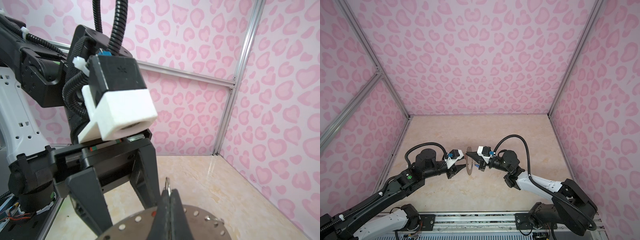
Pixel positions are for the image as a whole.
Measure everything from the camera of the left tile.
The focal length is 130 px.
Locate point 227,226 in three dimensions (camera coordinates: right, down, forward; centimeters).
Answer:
(20.2, 29.6, 38.3)

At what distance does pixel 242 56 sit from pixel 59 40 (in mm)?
836

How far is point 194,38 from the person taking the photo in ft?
2.094

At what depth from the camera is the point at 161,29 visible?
604 millimetres

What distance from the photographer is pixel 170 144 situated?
0.777m

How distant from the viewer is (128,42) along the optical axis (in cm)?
59.6

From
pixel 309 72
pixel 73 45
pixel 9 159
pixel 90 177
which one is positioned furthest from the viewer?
pixel 309 72

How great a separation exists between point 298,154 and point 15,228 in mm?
828

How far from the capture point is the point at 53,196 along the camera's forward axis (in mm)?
379

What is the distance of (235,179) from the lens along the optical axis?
0.586 meters

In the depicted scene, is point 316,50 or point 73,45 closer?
point 73,45

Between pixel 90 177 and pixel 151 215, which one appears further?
pixel 90 177

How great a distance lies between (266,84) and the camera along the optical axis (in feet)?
1.904

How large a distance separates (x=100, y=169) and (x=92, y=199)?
0.088ft

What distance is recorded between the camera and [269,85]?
1.863 ft

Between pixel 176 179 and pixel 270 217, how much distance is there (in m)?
0.338

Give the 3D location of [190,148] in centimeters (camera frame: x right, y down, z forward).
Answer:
(19.0, 16.6, 81.3)
